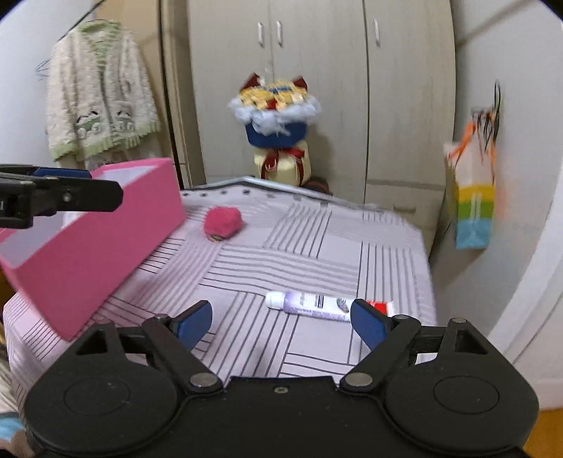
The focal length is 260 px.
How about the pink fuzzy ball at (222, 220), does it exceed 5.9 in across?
No.
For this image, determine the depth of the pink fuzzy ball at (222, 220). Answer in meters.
About 0.363 m.
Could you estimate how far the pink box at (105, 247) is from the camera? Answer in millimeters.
About 266 mm.
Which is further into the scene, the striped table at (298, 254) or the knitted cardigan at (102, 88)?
The knitted cardigan.
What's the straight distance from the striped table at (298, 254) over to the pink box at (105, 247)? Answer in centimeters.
About 24.5 cm.
